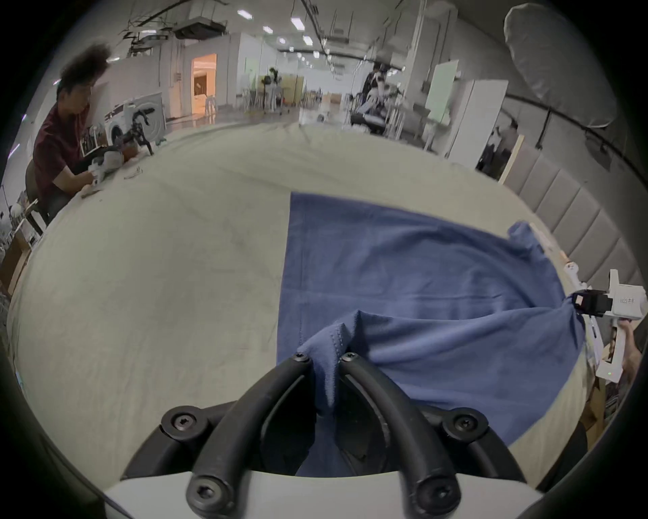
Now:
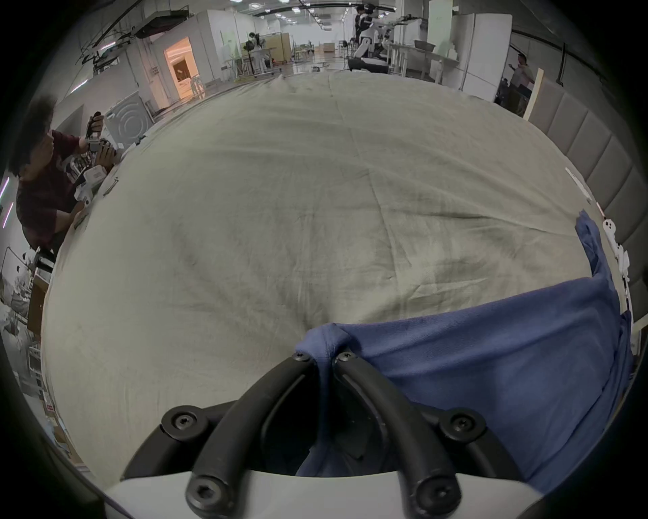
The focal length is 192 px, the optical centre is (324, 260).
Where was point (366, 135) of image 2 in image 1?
[371, 193]
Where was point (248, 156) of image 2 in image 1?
[283, 190]
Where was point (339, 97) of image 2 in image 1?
[348, 156]
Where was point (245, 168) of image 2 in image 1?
[281, 199]
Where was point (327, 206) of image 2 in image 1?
[348, 238]
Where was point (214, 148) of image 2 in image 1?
[248, 175]
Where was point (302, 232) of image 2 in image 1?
[332, 252]
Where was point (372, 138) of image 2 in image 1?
[375, 195]
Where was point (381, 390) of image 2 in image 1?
on the gripper
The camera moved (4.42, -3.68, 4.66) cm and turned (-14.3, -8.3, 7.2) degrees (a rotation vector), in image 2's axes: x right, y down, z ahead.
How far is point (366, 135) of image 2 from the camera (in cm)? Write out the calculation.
Same point in image 1: (371, 193)
Lens distortion: too large to triangulate
Estimated depth ≈ 18.7 cm
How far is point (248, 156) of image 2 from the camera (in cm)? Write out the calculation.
Same point in image 1: (283, 190)
Lens distortion: too large to triangulate
Estimated depth ≈ 17.9 cm
